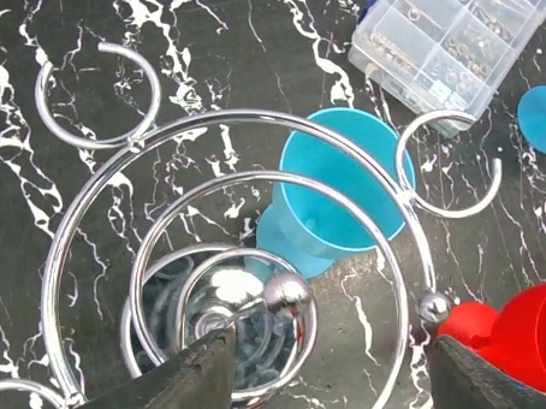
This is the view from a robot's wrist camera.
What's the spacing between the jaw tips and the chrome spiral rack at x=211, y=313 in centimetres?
29cm

